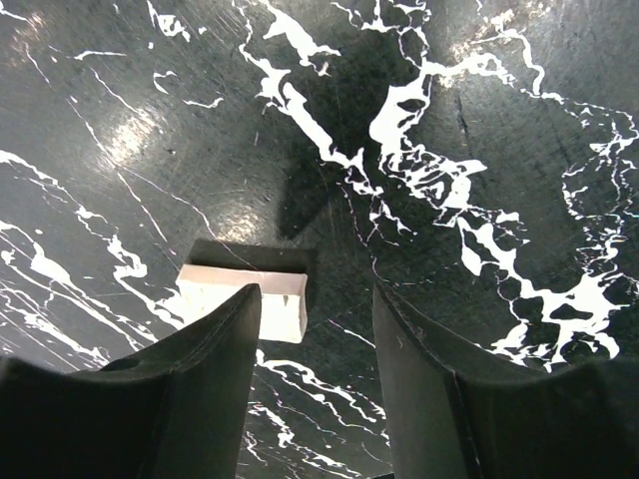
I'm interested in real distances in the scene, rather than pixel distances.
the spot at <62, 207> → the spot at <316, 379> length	151 mm
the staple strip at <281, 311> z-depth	164 mm
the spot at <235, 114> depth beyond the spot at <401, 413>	35 mm
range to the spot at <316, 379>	219 mm
